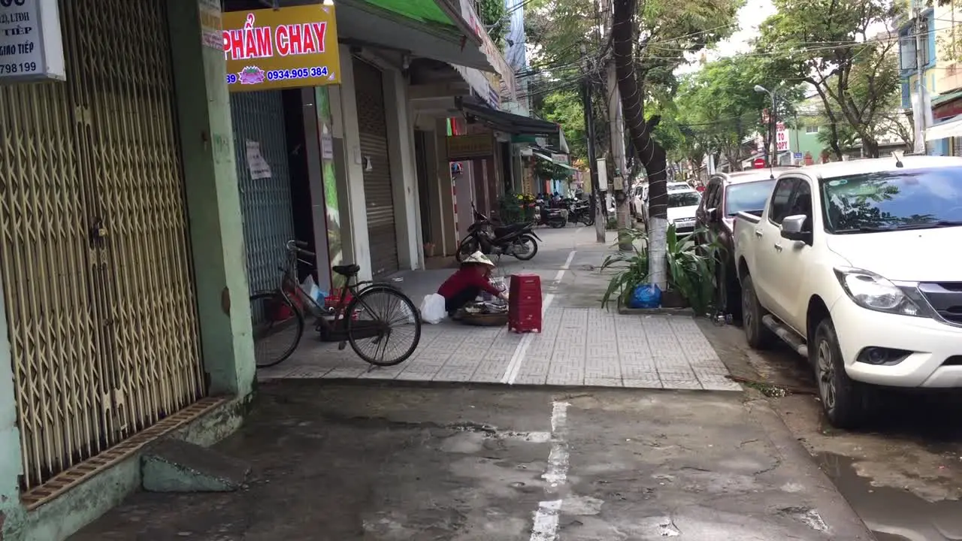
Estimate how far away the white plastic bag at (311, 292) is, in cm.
752.3
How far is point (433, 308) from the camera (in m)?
9.109
